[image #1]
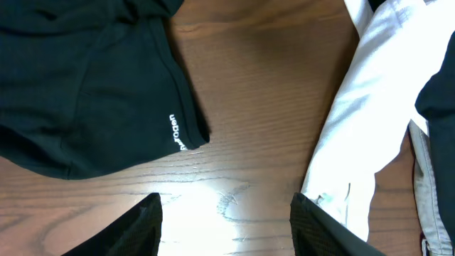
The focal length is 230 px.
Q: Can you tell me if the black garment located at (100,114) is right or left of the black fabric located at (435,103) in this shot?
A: left
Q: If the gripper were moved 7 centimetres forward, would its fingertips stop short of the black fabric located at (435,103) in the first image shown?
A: yes
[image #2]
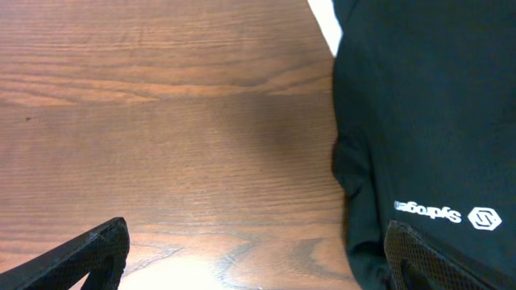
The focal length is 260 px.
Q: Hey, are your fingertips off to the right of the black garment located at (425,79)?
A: no
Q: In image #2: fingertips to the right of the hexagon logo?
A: no
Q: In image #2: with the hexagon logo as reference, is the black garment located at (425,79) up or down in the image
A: up
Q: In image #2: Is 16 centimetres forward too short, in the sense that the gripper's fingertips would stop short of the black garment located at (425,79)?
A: yes
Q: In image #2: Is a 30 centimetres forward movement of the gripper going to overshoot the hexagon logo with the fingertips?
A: yes
